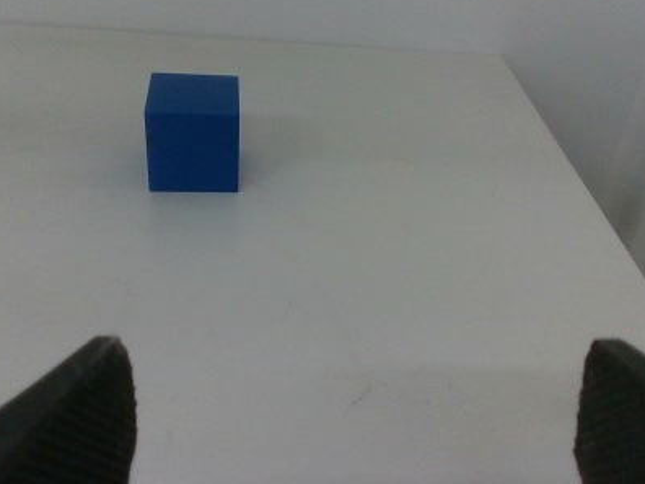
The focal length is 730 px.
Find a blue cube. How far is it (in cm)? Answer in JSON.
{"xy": [194, 100], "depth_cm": 42.1}
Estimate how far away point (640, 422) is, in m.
0.10
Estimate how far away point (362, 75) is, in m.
0.61
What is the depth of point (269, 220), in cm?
41.4
